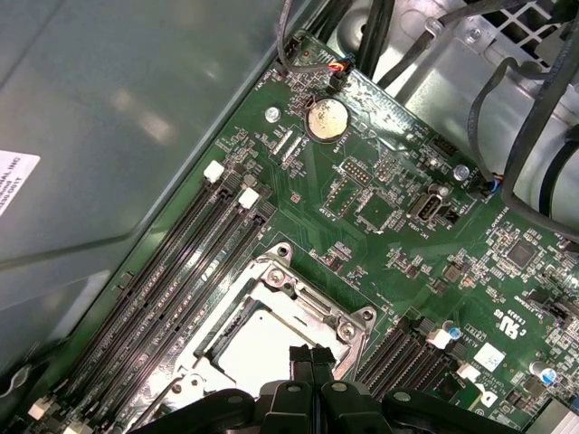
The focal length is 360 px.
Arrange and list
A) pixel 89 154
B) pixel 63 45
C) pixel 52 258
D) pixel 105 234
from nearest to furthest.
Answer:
pixel 63 45
pixel 89 154
pixel 52 258
pixel 105 234

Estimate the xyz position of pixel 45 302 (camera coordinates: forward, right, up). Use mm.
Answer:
(149, -103, -34)

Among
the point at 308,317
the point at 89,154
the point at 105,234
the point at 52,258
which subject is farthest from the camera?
the point at 308,317

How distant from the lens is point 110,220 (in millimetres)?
144

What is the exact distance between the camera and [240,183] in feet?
0.542

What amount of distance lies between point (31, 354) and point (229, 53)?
175mm

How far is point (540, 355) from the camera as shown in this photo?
7.43 inches

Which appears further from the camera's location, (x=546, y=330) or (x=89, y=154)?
(x=546, y=330)

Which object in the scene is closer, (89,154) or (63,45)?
(63,45)

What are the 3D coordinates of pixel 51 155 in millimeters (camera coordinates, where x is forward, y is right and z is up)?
(86, -58, 16)

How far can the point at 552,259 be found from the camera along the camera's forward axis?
18.6 centimetres

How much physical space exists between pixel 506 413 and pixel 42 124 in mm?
241

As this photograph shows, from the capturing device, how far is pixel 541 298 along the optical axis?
18.7 cm

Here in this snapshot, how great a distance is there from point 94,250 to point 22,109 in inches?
3.58

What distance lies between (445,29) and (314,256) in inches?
5.55

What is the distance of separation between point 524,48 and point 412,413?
0.616 ft

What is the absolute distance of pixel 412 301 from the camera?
18.8 centimetres

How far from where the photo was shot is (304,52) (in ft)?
0.591

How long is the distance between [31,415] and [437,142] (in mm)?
262

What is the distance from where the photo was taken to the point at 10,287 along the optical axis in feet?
0.360

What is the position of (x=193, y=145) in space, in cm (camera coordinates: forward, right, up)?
(17.1, -4.6, 3.7)

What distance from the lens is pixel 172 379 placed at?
19.0cm

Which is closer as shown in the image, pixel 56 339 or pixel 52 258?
pixel 52 258
